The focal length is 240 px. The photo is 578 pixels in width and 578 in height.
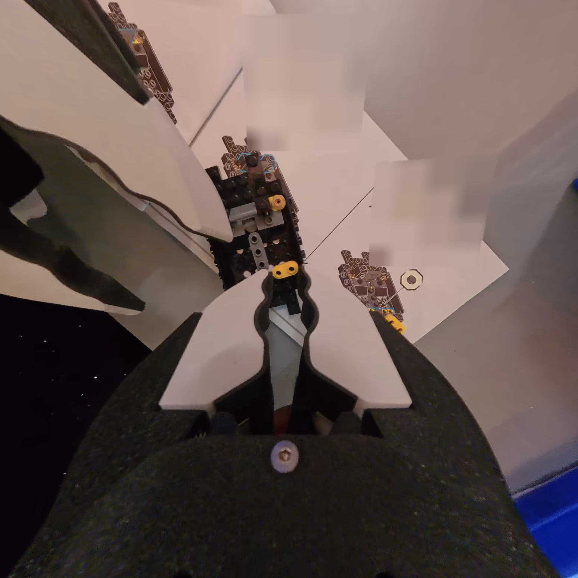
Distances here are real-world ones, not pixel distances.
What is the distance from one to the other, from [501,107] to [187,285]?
0.694ft

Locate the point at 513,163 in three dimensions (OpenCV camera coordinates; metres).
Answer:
(0.127, -0.071, 0.137)

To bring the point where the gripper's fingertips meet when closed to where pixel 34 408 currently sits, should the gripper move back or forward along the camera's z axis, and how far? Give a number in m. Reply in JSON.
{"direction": "forward", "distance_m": 0.024}

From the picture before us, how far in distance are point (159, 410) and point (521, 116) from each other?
8.36 inches

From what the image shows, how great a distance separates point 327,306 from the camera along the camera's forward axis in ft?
0.317

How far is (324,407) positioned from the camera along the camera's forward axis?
0.072 metres

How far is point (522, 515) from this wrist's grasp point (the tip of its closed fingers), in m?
0.258

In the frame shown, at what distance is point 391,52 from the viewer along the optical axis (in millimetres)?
126

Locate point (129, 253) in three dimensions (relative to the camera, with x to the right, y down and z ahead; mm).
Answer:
(-109, -24, 165)

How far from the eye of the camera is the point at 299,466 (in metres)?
0.048

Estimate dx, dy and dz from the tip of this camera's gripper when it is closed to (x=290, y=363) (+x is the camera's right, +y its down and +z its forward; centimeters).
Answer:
(0.2, 6.5, 3.8)

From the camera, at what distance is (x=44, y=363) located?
0.577 ft

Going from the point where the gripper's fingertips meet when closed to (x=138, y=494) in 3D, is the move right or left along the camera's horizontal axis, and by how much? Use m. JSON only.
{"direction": "left", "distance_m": 0.026}

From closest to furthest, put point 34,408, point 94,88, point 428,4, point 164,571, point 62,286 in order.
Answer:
point 164,571 → point 94,88 → point 62,286 → point 428,4 → point 34,408

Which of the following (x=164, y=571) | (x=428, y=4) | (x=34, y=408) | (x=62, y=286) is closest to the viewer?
(x=164, y=571)

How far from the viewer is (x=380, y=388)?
0.067m

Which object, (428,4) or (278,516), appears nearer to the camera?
(278,516)

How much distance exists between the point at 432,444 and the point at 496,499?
1.2 centimetres

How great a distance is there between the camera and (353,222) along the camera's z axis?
0.490ft

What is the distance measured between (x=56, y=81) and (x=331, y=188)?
119 mm

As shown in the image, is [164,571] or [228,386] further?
[228,386]

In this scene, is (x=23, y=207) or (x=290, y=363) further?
(x=290, y=363)

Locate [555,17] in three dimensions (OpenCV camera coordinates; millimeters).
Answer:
(130, -133, 118)

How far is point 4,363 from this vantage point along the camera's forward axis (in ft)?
0.529

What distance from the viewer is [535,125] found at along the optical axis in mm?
131

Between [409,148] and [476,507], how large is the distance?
156 millimetres
